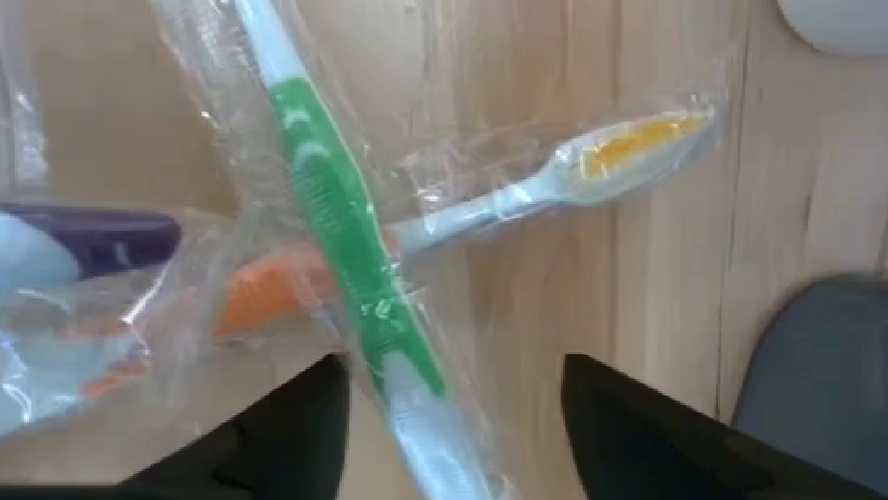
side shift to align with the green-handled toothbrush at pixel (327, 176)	0.023 metres to the left
